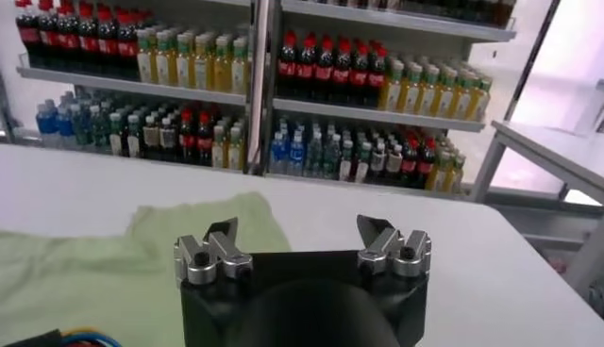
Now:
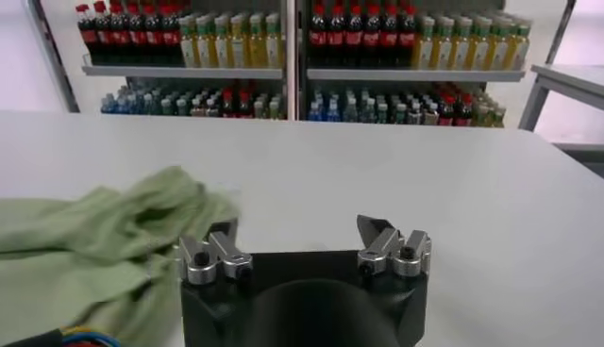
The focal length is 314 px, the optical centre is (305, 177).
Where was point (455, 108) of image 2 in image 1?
[418, 152]
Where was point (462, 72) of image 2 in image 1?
[427, 117]
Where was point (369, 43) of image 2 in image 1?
[338, 80]
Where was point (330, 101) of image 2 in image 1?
[295, 133]
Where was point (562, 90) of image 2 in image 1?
[517, 149]
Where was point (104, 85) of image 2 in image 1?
[44, 89]
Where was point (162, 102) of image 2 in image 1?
[112, 116]
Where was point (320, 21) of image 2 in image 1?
[290, 51]
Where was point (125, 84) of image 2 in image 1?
[70, 89]
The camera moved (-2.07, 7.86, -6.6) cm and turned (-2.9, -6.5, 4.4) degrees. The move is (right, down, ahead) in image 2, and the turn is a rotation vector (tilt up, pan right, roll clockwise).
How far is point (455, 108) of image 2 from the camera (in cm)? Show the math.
Same point in image 1: (418, 152)
Lens distortion: small
Corrected for the turn = (418, 152) rotated by (2.9, 6.5, -4.4) degrees = (458, 124)
Shift in y = 124 - 108 = 16 px
Pixels from centre = 124 - 177 = -53 px
Depth = (focal length * move down - pixels from centre * move ahead) / shift = (314 * 7.86 - (-53) * (-6.6)) / 16 = (2468.04 - 349.8) / 16 = 2118.24 / 16 = 132.4 cm
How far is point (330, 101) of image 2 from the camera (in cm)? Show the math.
Same point in image 1: (295, 133)
Lens distortion: small
Corrected for the turn = (295, 133) rotated by (2.9, 6.5, -4.4) degrees = (327, 116)
Shift in y = 116 - 101 = 15 px
Pixels from centre = 116 - 177 = -61 px
Depth = (focal length * move down - pixels from centre * move ahead) / shift = (314 * 7.86 - (-61) * (-6.6)) / 15 = (2468.04 - 402.6) / 15 = 2065.44 / 15 = 137.7 cm
